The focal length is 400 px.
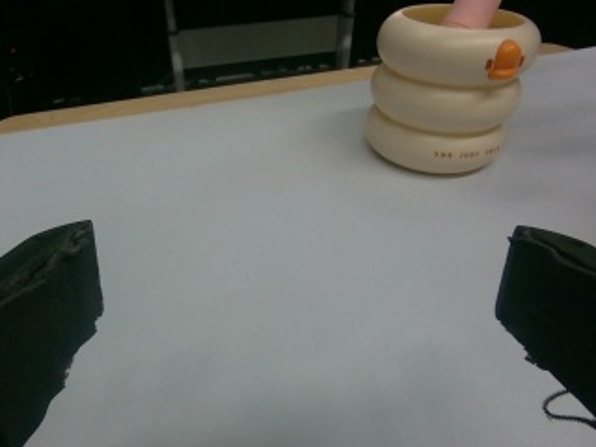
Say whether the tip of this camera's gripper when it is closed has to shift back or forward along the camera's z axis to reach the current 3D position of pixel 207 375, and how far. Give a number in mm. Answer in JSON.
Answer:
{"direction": "forward", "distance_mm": 56}

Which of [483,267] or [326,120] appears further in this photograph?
[326,120]

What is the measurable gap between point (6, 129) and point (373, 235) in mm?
385

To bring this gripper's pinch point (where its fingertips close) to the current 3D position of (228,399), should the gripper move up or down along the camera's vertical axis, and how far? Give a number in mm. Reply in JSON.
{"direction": "down", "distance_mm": 65}

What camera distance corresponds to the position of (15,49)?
1.49 m

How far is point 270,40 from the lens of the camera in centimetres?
170.8

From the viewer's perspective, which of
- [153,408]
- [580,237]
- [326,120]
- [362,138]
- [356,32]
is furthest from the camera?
[356,32]

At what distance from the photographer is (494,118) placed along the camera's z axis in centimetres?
27.8

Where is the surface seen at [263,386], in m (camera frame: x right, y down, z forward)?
(-0.015, 0.068, 0.167)

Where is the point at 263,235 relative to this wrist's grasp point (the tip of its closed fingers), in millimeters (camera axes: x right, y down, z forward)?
(-21, 1, 130)

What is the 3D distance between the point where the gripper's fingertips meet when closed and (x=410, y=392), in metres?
0.10

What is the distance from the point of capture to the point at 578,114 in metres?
0.41

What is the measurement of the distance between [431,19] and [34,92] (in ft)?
5.62

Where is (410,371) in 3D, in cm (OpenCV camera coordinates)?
(4.8, 6.4, 17.8)

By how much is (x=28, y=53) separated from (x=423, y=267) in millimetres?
1876

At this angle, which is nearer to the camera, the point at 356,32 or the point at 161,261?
the point at 161,261

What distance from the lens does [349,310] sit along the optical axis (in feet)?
0.66

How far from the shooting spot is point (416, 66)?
0.861 feet

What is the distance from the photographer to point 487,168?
31.8 cm

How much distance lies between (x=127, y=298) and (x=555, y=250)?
0.18m

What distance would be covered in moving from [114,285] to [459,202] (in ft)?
0.73

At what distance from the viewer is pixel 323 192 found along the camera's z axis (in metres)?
0.28

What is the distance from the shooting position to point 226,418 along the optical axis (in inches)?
6.12

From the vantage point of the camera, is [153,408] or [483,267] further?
[483,267]

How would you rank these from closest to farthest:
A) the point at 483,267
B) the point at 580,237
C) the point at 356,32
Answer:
the point at 483,267
the point at 580,237
the point at 356,32

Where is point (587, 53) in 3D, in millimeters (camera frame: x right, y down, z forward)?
(378, -224, 566)

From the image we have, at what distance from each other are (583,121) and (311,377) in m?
0.37
